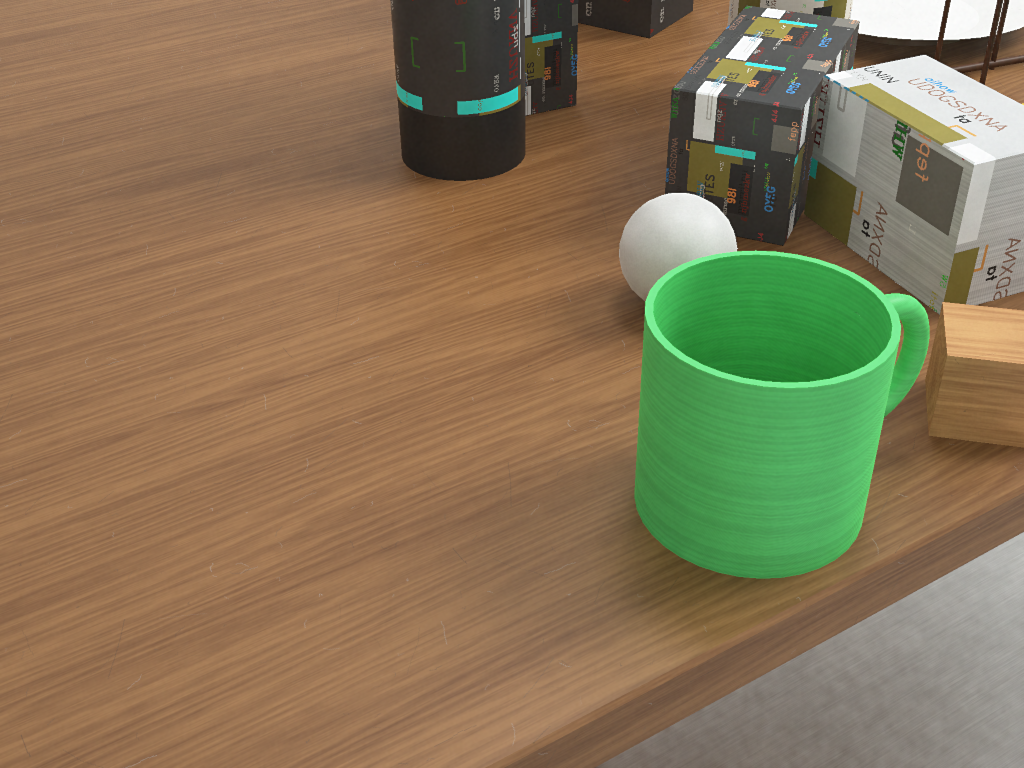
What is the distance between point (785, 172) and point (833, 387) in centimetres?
25.2

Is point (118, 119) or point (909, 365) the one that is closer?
point (909, 365)

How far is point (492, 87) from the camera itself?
69.9cm

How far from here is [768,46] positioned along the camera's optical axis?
0.68 meters

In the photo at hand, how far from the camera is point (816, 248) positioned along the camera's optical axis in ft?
2.16

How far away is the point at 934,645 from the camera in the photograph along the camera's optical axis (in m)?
1.31

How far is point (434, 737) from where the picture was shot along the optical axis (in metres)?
0.40

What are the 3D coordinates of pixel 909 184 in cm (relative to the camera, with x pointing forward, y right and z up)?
(59.9, 19.3, 9.7)

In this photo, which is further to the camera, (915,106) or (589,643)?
(915,106)

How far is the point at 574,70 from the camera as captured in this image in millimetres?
798

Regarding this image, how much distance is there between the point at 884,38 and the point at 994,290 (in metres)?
0.34

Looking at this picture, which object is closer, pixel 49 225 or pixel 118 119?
pixel 49 225

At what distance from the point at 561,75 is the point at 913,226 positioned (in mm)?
280

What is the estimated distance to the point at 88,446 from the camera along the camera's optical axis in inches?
20.87

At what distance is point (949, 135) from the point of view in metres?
0.58

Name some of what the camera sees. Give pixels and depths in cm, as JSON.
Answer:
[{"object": "mug", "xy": [764, 441], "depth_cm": 42.3}]

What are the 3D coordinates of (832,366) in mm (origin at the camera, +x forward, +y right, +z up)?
(491, 127, 7)

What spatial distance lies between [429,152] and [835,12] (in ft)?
0.86
